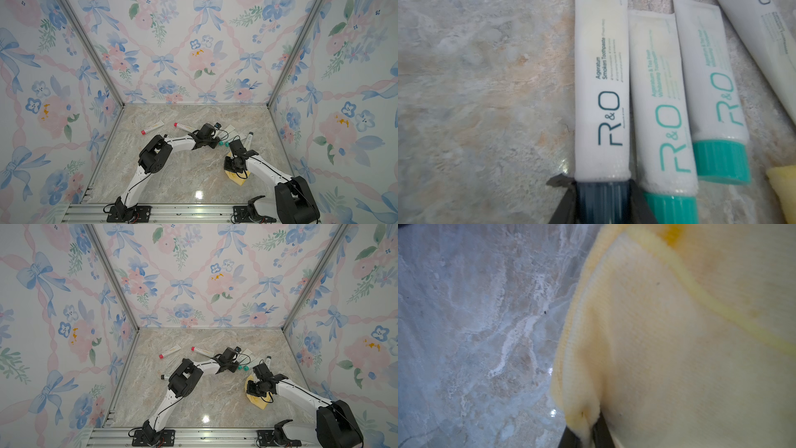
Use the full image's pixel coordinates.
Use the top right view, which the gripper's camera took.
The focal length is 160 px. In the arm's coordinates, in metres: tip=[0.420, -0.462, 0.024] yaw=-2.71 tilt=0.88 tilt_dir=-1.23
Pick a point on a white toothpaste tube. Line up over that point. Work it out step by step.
White toothpaste tube: at (601, 86)
Where the gripper would land: (605, 183)
Error right in the picture ≈ -0.003 m
Error up in the picture ≈ 0.050 m
Picture right, in the arm's axes = (cos(yaw), sin(yaw)) = (cos(-2.71), sin(-2.71)) = (-0.908, -0.418)
Picture up, in the arm's axes = (-sin(yaw), cos(yaw)) = (0.418, -0.908)
Move = error right × picture right + error up × picture up = -0.003 × (-0.908, -0.418) + 0.050 × (0.418, -0.908) = (0.024, -0.044) m
Goal = tip + move = (0.420, -0.462) + (0.024, -0.044) = (0.444, -0.506) m
Distance to move = √(0.024² + (-0.044)²) = 0.050 m
Already lined up (within 0.02 m)? 0.050 ≥ 0.02, so no
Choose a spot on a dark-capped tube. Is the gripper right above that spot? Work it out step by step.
Dark-capped tube: at (767, 46)
Where the gripper would land: (605, 183)
Error right in the picture ≈ 0.147 m
Error up in the picture ≈ 0.101 m
Picture right, in the arm's axes = (cos(yaw), sin(yaw)) = (cos(-2.71), sin(-2.71)) = (-0.908, -0.418)
Picture up, in the arm's axes = (-sin(yaw), cos(yaw)) = (0.418, -0.908)
Move = error right × picture right + error up × picture up = 0.147 × (-0.908, -0.418) + 0.101 × (0.418, -0.908) = (-0.091, -0.153) m
Goal = tip + move = (0.420, -0.462) + (-0.091, -0.153) = (0.329, -0.615) m
Distance to move = √((-0.091)² + (-0.153)²) = 0.178 m
Lined up (within 0.02 m)? 0.178 ≥ 0.02, so no
